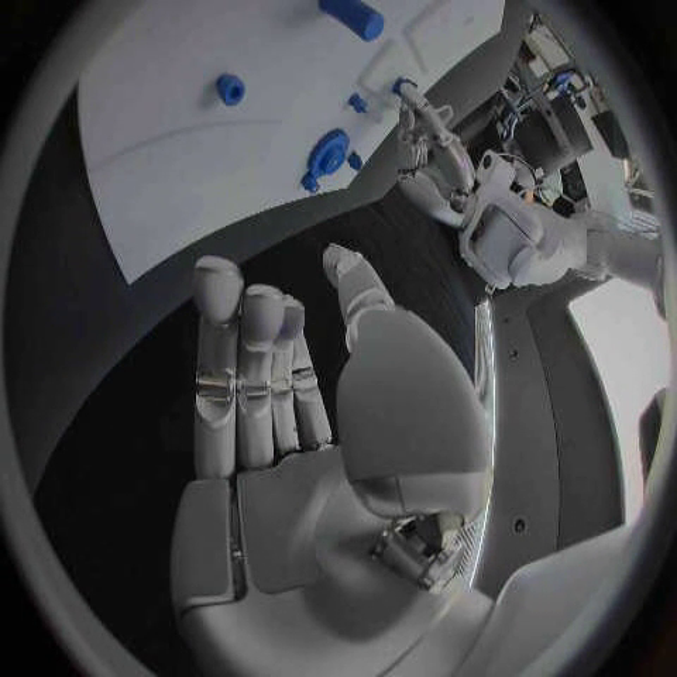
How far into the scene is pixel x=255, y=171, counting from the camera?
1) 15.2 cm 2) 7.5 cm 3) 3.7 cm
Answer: 1) 15.2 cm
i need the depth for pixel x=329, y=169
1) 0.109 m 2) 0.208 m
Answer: 2) 0.208 m
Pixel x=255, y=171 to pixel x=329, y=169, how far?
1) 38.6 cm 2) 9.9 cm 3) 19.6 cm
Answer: 2) 9.9 cm
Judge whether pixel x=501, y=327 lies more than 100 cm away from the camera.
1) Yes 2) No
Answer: 1) Yes
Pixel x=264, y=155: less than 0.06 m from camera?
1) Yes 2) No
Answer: 2) No
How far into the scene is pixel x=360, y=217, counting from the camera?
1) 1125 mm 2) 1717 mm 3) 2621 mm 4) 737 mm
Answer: 1) 1125 mm
